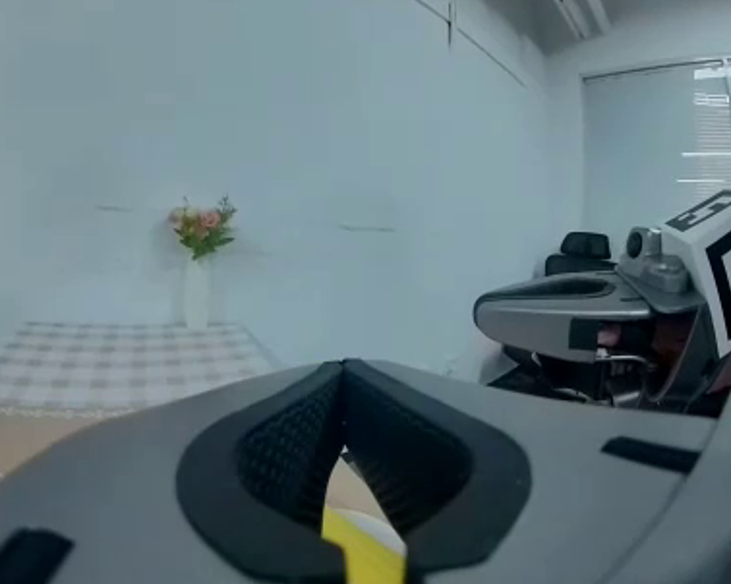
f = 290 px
As the crow flies, the surface at (561, 66) to the surface at (227, 271) is 285 centimeters.
Looking through the camera, the surface at (561, 66) is about 172 centimeters away.
Measured point to point, the surface at (217, 211) and the surface at (352, 173) are 51 centimeters apart.
Looking through the camera, the surface at (227, 271) is about 79 centimeters away.
The photo places the surface at (190, 4) at a depth of 48 centimeters.
